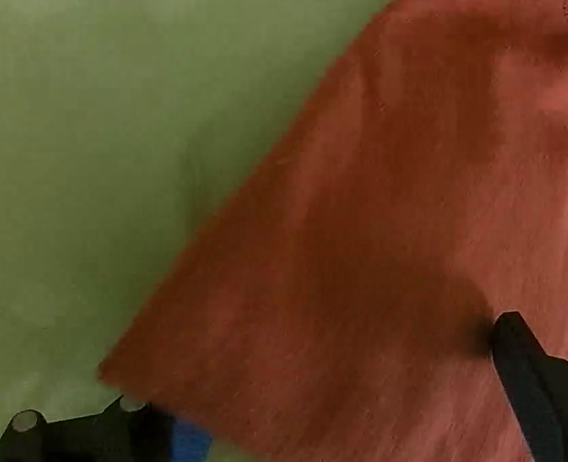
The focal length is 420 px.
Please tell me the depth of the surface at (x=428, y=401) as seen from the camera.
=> approx. 103 millimetres
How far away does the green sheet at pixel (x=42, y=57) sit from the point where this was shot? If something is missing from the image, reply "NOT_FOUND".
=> approx. 103 millimetres
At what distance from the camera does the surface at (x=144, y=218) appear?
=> approx. 107 millimetres
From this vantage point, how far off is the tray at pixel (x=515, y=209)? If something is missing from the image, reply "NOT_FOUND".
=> NOT_FOUND
